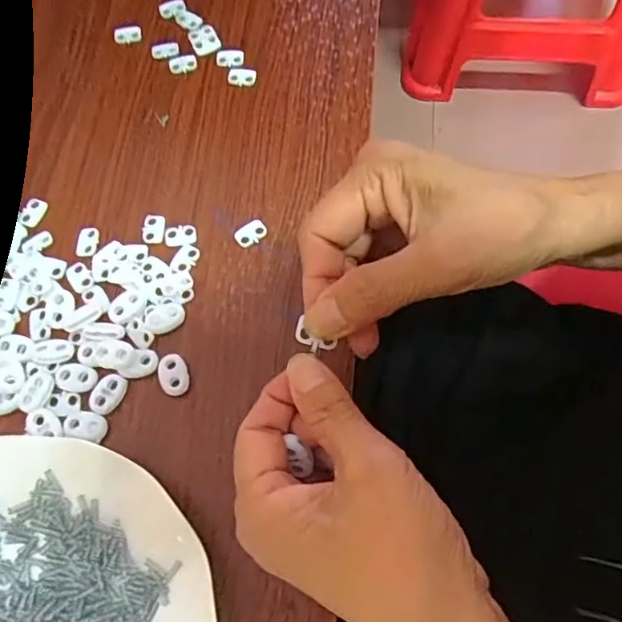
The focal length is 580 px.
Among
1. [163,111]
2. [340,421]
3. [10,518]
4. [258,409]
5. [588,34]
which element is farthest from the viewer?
[588,34]

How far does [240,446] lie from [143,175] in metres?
0.206

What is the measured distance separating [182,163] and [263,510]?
239 mm

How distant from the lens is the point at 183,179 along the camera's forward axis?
364mm

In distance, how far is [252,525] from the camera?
0.698 ft

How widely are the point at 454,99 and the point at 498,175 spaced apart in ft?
2.888

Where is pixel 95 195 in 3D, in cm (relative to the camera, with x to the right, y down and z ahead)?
(-13.4, -7.2, 36.0)

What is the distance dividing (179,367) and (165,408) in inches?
0.91

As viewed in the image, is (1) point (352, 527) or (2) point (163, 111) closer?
(1) point (352, 527)

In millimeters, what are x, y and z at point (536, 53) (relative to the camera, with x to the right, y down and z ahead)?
(363, -415, 932)

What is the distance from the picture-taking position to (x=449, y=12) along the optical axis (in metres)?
1.071

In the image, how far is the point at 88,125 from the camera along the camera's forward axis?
38.4 centimetres

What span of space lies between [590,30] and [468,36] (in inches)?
7.38

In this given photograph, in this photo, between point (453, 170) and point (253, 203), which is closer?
point (453, 170)

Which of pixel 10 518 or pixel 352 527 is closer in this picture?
pixel 352 527

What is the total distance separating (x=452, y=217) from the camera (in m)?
0.223

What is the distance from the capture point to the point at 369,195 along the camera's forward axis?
9.34 inches

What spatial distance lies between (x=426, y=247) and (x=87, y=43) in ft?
1.046

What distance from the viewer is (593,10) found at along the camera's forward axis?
1.302 metres

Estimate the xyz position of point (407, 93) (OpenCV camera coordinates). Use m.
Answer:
(0.170, -0.384, 1.020)

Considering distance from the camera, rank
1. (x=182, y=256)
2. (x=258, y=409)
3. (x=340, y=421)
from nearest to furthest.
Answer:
(x=340, y=421) < (x=258, y=409) < (x=182, y=256)

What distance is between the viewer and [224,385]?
1.036ft

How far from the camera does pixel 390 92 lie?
1.010m
